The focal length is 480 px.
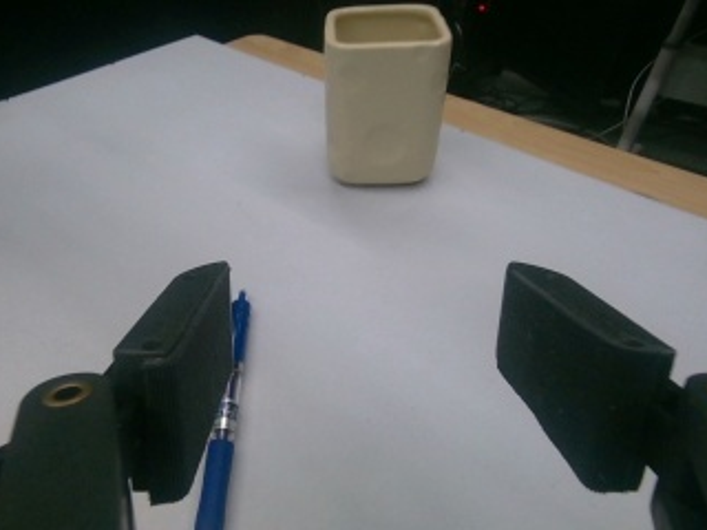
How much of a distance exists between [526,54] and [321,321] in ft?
6.246

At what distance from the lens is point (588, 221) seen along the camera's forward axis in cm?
34.9

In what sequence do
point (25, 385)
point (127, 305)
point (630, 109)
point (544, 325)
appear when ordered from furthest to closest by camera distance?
point (630, 109) > point (127, 305) > point (25, 385) > point (544, 325)

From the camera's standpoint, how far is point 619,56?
5.083ft

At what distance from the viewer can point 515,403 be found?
9.43 inches

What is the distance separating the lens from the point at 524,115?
1879mm

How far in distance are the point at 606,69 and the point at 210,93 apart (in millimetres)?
1500

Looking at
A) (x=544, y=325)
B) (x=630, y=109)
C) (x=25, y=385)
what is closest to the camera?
(x=544, y=325)

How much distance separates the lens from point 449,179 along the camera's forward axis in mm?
384

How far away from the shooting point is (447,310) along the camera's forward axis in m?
0.283

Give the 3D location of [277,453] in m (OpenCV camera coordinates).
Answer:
(-0.035, 0.085, 0.214)

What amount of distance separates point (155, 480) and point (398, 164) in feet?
1.019

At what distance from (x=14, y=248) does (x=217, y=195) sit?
0.143m

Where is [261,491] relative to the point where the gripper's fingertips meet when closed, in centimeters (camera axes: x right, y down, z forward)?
(-3.8, 9.0, 8.8)

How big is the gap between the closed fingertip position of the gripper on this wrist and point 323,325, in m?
0.161

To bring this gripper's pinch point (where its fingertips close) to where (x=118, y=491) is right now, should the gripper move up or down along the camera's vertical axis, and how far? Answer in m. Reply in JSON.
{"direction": "down", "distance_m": 0.017}

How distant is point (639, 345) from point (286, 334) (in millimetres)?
210

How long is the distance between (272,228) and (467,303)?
140mm

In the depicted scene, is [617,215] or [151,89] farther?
[151,89]

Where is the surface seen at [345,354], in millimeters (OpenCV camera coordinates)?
(-5, 48, 256)

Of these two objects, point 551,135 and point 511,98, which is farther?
point 511,98

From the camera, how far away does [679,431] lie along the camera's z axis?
0.216 ft

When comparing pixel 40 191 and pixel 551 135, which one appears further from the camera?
pixel 551 135

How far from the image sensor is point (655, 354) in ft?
0.229

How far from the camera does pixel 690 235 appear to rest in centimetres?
34.2

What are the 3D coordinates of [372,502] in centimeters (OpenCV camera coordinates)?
(0.7, 9.9, 20.0)

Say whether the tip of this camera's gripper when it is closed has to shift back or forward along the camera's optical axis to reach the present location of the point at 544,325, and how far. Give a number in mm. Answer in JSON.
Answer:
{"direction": "back", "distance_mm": 25}
